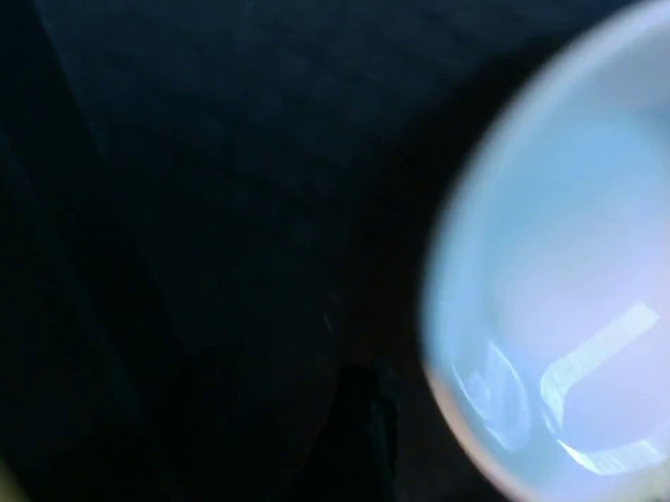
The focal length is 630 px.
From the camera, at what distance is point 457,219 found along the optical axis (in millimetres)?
133

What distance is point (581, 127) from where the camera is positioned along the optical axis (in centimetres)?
14.9

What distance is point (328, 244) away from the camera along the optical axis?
15.2 cm

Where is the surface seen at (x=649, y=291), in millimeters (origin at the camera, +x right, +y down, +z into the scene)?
(82, 11, 170)

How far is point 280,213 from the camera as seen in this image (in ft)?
0.473

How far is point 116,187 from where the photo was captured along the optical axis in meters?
0.126

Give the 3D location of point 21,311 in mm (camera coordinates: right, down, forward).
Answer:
(-54, 10, 107)

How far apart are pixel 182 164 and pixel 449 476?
0.416 ft

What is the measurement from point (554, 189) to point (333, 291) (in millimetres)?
58

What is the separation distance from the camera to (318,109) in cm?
14.1

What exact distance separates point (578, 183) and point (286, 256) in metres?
0.073

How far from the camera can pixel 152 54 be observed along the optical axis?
0.403 ft

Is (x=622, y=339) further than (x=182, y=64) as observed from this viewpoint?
Yes

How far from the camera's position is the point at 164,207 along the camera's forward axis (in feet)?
0.432

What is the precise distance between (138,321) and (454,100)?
89 millimetres

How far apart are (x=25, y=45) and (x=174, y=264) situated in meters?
0.051

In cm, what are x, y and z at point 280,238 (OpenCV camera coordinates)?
(-1.3, -0.3, 14.6)

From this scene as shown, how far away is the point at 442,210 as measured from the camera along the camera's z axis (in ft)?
0.526

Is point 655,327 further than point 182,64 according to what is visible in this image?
Yes

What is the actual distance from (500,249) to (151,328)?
0.083 m

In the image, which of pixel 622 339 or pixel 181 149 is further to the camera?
pixel 622 339
